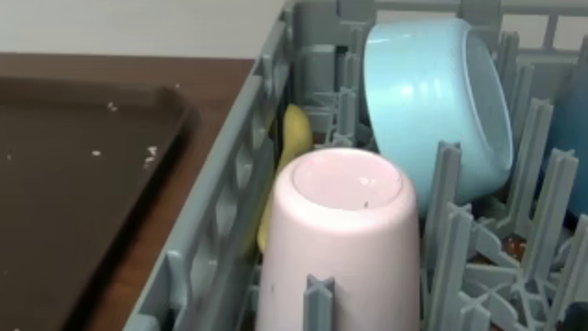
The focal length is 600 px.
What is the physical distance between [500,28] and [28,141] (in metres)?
0.386

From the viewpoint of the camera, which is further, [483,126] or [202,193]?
[483,126]

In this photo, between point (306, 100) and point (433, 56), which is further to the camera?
point (306, 100)

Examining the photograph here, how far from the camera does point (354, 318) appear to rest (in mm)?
240

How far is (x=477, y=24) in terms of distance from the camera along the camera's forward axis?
1.547ft

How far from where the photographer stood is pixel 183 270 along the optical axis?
8.71 inches

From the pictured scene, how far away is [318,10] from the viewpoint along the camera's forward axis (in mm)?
479

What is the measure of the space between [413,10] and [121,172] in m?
0.257

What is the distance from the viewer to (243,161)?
1.025 feet

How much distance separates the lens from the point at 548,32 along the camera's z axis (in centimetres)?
46.7

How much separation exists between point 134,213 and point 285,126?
4.67 inches

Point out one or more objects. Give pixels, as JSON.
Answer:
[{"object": "yellow spoon", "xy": [294, 143]}]

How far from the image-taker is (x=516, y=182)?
370 millimetres

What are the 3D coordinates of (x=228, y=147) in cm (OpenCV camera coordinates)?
(-3.2, -0.9, 28.4)

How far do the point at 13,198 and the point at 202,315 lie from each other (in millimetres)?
234

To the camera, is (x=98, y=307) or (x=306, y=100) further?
(x=306, y=100)

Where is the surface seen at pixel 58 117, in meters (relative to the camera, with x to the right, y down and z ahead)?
(-0.208, -0.042, 0.512)

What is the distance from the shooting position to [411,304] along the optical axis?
0.847 ft
